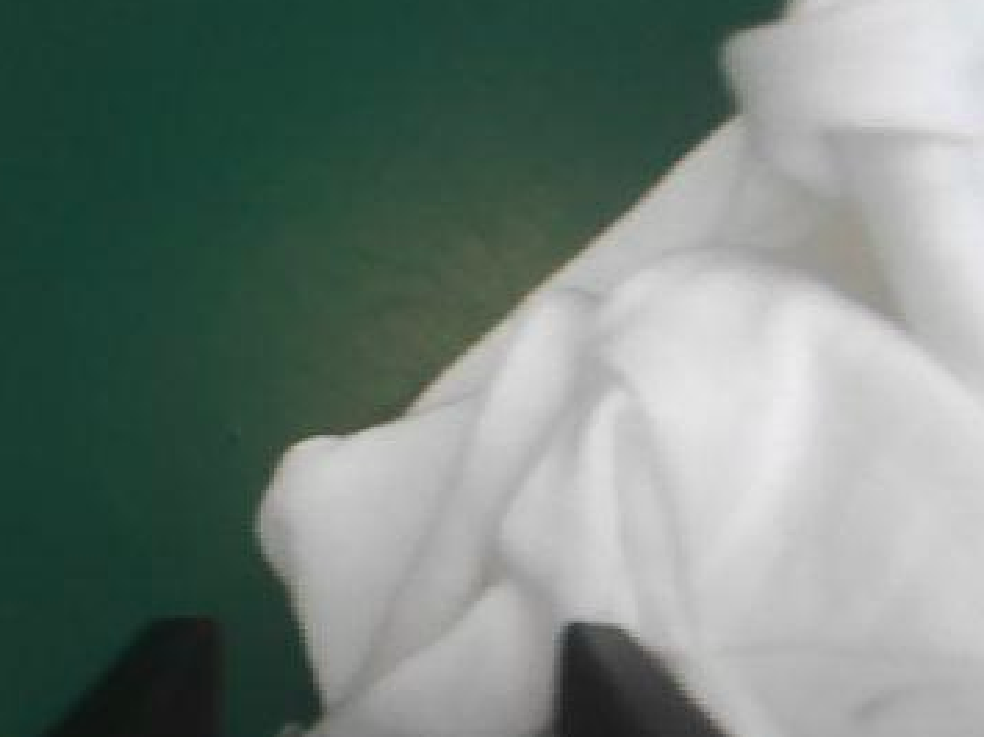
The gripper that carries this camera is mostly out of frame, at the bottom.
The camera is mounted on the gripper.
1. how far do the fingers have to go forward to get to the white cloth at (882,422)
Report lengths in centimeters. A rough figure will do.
Approximately 1 cm.
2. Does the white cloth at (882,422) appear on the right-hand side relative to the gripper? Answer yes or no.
yes
